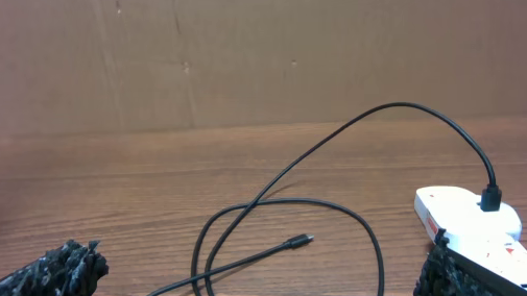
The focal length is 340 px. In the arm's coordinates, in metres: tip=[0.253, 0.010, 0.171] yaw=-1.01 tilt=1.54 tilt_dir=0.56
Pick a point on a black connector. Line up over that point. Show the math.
Black connector: pixel (489, 204)
Spot straight below the gripper: below the picture
Error right in the picture ~ 0.184 m
Error up in the picture ~ 0.160 m
Picture right, in the arm's axes = (cos(yaw), sin(yaw)) = (cos(-1.01), sin(-1.01)) = (0.532, -0.847)
Picture up, in the arm's axes = (-sin(yaw), cos(yaw)) = (0.847, 0.532)
Move = error right * picture right + error up * picture up = 0.184 * (0.532, -0.847) + 0.160 * (0.847, 0.532) = (0.233, -0.071) m
New position = tip + move = (0.253, 0.010) + (0.233, -0.071) = (0.486, -0.061) m
Distance to move = sqrt(0.233**2 + (-0.071)**2) = 0.244 m
Lined up before moving (within 0.02 m)? 0.244 >= 0.02, so no
